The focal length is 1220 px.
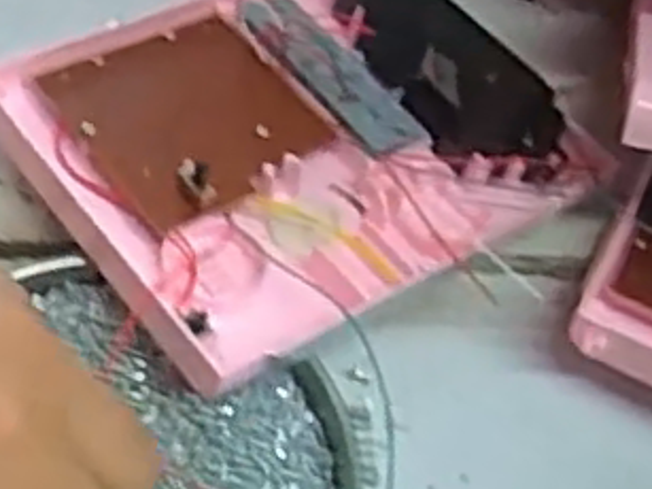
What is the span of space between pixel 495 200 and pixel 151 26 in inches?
4.93

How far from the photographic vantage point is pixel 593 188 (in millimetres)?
393

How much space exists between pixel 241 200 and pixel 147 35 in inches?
2.86

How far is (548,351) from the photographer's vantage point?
0.39 metres

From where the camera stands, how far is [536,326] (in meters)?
0.39

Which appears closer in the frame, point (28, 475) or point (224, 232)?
point (28, 475)

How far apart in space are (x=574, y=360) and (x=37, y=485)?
0.19m

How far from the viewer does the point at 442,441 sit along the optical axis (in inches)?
14.68

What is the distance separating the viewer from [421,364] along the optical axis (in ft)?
1.26

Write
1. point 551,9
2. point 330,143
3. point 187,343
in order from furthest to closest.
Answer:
1. point 551,9
2. point 330,143
3. point 187,343

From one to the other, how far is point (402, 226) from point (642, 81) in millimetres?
81

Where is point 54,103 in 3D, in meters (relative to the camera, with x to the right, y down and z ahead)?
(-0.085, -0.044, 0.374)

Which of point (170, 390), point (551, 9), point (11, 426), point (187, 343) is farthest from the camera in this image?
point (551, 9)

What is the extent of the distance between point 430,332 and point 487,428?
0.04 m

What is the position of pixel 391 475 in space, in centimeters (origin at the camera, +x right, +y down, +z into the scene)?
(1.9, 6.8, 36.2)

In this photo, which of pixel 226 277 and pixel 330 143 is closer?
pixel 226 277

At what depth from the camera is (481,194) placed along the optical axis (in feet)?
1.28

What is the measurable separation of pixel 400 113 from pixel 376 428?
4.00 inches

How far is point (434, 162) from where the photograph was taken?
1.253ft

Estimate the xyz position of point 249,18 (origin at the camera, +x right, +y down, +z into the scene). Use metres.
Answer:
(-0.026, -0.077, 0.410)

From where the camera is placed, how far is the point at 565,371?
15.34 inches

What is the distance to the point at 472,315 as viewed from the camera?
39.2 centimetres
